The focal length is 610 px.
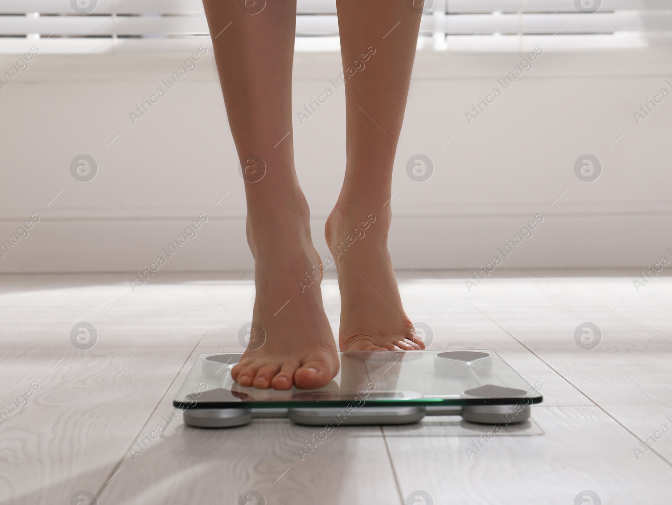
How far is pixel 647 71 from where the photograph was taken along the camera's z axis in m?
2.25

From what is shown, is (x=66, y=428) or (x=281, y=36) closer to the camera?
(x=66, y=428)

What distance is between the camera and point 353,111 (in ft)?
2.99

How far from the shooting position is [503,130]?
2246mm

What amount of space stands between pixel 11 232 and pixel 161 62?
2.71ft

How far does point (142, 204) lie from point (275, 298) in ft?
5.37

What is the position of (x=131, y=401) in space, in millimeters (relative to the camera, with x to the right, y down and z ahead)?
(-221, 161, 657)

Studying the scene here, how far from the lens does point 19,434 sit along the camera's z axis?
55cm

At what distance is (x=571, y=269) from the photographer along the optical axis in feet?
7.23

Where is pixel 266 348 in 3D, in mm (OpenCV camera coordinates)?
(-79, 109, 688)

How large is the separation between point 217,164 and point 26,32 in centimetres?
88

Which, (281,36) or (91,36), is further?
(91,36)

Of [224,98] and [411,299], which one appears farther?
[411,299]

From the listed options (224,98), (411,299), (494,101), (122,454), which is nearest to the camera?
(122,454)

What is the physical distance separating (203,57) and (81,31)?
48 centimetres

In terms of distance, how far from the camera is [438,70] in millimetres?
2258

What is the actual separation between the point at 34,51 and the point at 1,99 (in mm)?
215

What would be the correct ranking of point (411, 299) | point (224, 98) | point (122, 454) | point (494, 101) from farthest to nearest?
point (494, 101) → point (411, 299) → point (224, 98) → point (122, 454)

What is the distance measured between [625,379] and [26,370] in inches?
30.3

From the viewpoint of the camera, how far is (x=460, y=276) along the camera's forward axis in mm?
2037

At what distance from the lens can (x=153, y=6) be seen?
91.0 inches

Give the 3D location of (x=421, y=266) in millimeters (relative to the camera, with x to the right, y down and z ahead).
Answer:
(319, 52, 2258)

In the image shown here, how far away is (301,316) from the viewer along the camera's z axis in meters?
0.71
